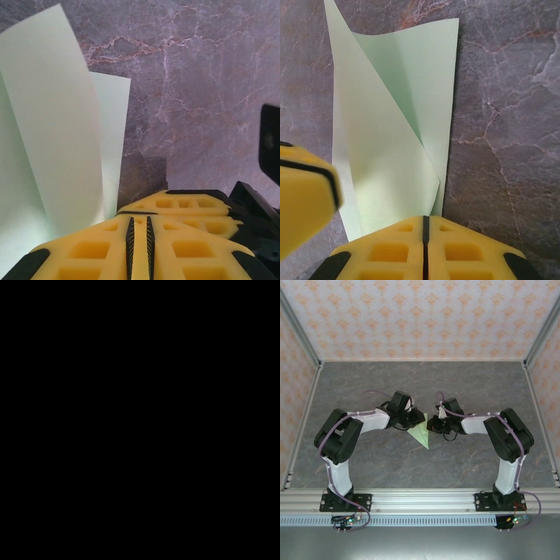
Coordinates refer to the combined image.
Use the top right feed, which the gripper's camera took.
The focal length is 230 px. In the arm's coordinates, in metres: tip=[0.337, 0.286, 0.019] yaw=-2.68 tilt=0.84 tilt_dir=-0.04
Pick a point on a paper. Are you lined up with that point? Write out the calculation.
Paper: pixel (395, 118)
Spot straight below the gripper: (433, 224)
Offset right in the picture ≈ -0.018 m
Offset up in the picture ≈ 0.044 m
Picture right, in the arm's axes = (cos(yaw), sin(yaw)) = (cos(-2.68), sin(-2.68)) = (-0.895, -0.445)
Picture up, in the arm's axes = (-sin(yaw), cos(yaw)) = (0.445, -0.895)
Move = offset right × picture right + offset up × picture up = -0.018 × (-0.895, -0.445) + 0.044 × (0.445, -0.895) = (0.036, -0.031) m
Target = tip + move = (0.337, 0.286) + (0.036, -0.031) = (0.373, 0.255) m
Distance to move = √(0.036² + (-0.031)²) = 0.048 m
Lined up (within 0.02 m)? 0.048 ≥ 0.02, so no
